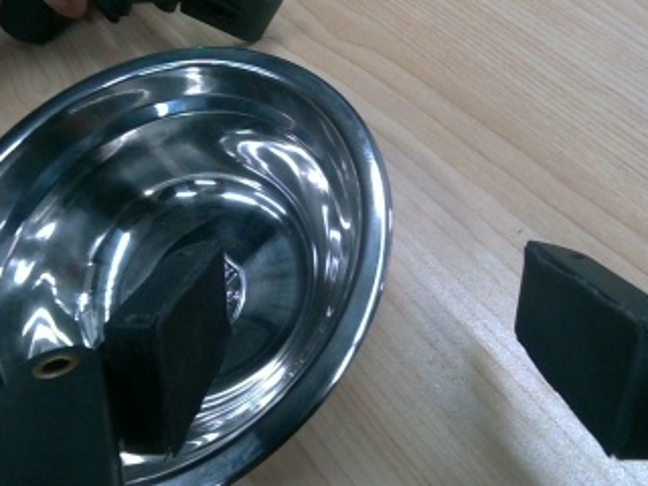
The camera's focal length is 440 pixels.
Query: What is the range offset of point (432,114) behind point (363,250) in mm? Digits only.
Result: 69
Query: Please report the distance between the lens and point (250,205). Answer in mm. Digits only.
Result: 162
Query: Can you measure point (491,414) to point (73,266) in mm? Digits only.
Result: 142
